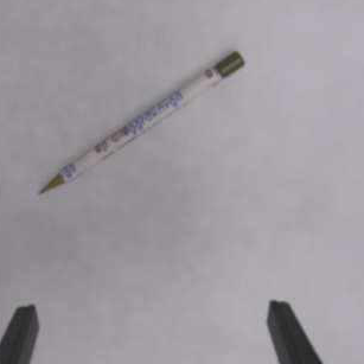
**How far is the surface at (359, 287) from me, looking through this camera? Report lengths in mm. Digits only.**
223

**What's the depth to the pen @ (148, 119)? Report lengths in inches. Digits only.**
7.4

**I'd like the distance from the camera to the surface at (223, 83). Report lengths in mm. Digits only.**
190

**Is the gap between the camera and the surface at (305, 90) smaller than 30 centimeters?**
Yep

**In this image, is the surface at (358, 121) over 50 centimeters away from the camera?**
Nope

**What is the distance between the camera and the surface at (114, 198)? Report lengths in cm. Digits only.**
21.0

